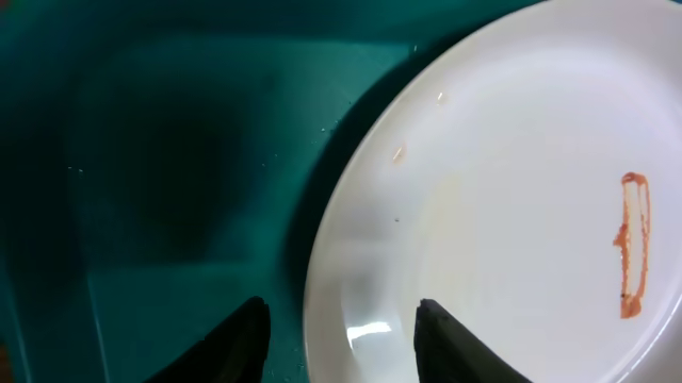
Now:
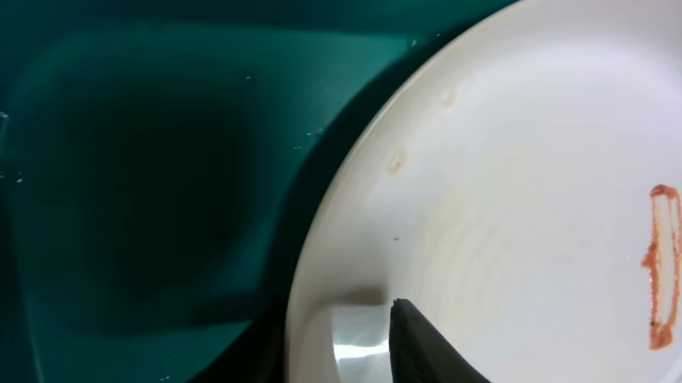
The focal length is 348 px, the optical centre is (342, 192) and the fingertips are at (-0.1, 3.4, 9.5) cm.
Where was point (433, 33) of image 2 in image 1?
[432, 41]
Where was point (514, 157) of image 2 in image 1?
[501, 150]
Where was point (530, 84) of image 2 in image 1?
[515, 86]
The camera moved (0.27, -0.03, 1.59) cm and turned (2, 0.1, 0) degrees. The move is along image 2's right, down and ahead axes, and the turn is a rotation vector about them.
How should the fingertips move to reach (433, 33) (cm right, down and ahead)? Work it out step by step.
Same point in image 1: (432, 41)
Lens distortion: small
With the camera's turn undone = (432, 41) rotated by (-2, -0.1, 0) degrees = (430, 55)
Shift in y = 55 - 33 = 22 px
Pixels from centre = 55 - 192 = -137 px
Depth = (focal length × move down - pixels from centre × move ahead) / shift = (348 × (-0.03) - (-137) × 1.59) / 22 = (-10.44 - (-217.83)) / 22 = 207.39 / 22 = 9.4 cm
Right of the camera = (x - centre x) × depth / focal length = (433 - 342) × 9.4 / 348 = 2.5 cm
Down from the camera = (y - centre y) × depth / focal length = (33 - 192) × 9.4 / 348 = -4.3 cm
From the fingertips = (right, down, depth) - fingertips = (2.5, -4.3, 9.4) - (-0.1, 3.4, 9.5) = (2.6, -7.7, -0.1) cm
Between the fingers? no
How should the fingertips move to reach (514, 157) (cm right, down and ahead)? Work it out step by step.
Same point in image 1: (501, 150)
Lens distortion: small
With the camera's turn undone = (501, 150) rotated by (-2, -0.1, 0) degrees = (500, 162)
Shift in x = 500 - 514 = -14 px
Pixels from centre = 500 - 342 = 158 px
Depth = (focal length × move right - pixels from centre × move ahead) / shift = (348 × 0.27 - 158 × 1.59) / (-14) = (93.96 - 251.22) / (-14) = -157.26 / (-14) = 11.2 cm
Right of the camera = (x - centre x) × depth / focal length = (514 - 342) × 11.2 / 348 = 5.5 cm
Down from the camera = (y - centre y) × depth / focal length = (157 - 192) × 11.2 / 348 = -1.1 cm
From the fingertips = (right, down, depth) - fingertips = (5.5, -1.1, 11.2) - (-0.1, 3.4, 9.5) = (5.6, -4.5, 1.7) cm
Between the fingers? no
